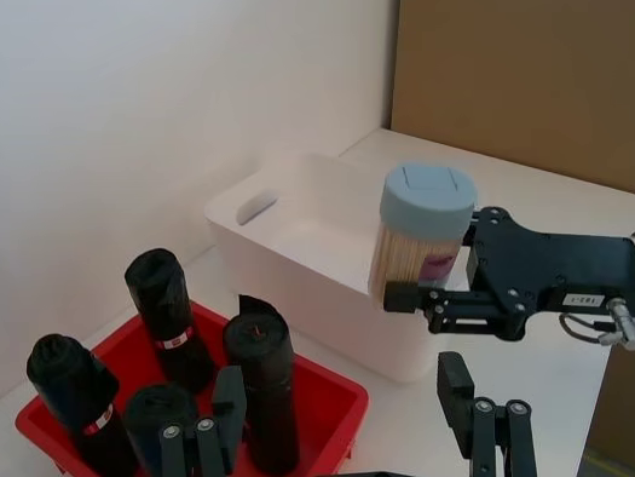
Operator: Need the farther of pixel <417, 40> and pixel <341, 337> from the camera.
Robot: pixel <417, 40>
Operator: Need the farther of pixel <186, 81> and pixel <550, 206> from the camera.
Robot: pixel <550, 206>
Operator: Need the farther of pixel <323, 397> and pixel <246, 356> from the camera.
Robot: pixel <323, 397>
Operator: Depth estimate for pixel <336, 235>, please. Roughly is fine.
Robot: Estimated at 679 millimetres.
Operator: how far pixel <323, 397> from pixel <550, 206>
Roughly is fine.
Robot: My estimate is 520 millimetres.
